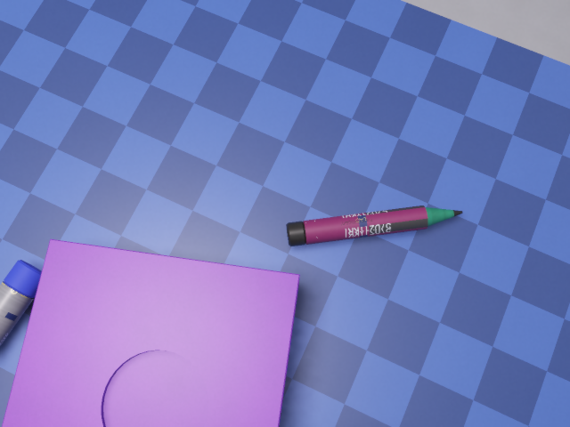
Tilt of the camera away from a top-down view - 15°
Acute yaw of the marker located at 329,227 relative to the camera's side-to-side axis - 7°
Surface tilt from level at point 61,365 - 0°
